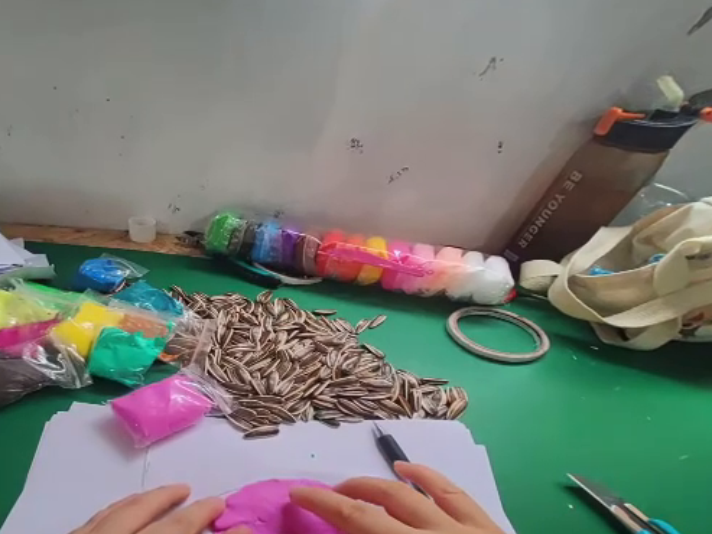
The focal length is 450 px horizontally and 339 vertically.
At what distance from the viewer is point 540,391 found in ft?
1.34

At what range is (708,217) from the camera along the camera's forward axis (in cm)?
49.7

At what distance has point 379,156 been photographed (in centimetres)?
52.6

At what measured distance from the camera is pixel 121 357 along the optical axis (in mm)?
284

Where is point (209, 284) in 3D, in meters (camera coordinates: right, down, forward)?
(-0.147, 0.019, 0.438)

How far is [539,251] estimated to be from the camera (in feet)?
1.93

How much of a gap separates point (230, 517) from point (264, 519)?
0.065 ft

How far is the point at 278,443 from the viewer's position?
0.28 meters

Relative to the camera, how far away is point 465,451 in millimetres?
316

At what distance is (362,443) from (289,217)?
35.1 centimetres

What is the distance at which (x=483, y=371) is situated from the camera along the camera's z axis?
1.357ft

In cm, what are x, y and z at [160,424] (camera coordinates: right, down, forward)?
(-12.2, 13.0, 24.8)

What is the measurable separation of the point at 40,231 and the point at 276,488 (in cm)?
43.6

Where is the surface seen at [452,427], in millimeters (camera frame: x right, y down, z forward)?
(71, 157, 335)

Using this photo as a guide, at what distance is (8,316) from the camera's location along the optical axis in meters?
0.30
